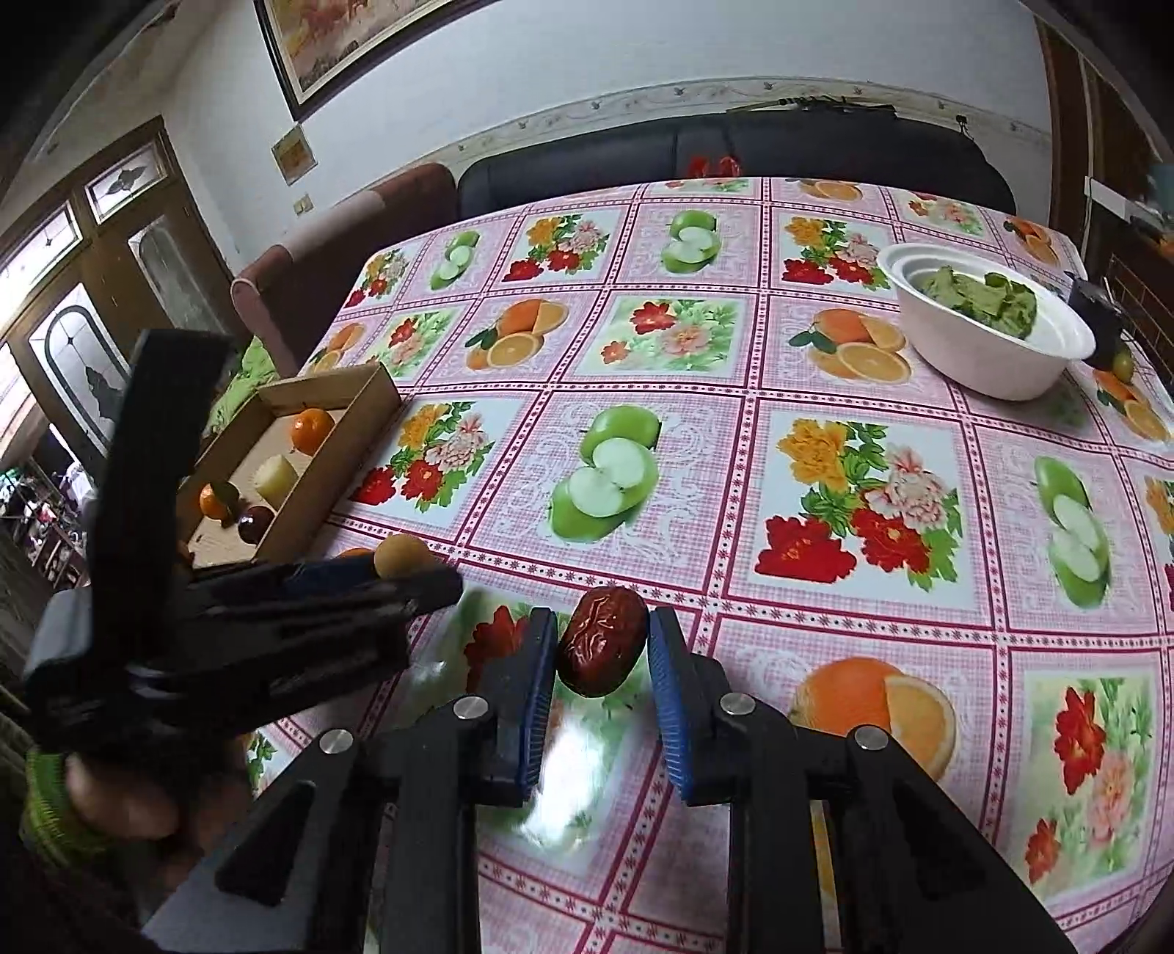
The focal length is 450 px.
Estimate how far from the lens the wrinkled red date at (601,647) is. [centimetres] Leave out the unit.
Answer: 11.0
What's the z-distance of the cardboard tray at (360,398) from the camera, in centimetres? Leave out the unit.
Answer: 27.3
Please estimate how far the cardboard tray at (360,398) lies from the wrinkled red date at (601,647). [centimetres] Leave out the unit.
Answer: 25.5
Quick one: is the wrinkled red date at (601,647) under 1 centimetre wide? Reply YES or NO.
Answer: NO
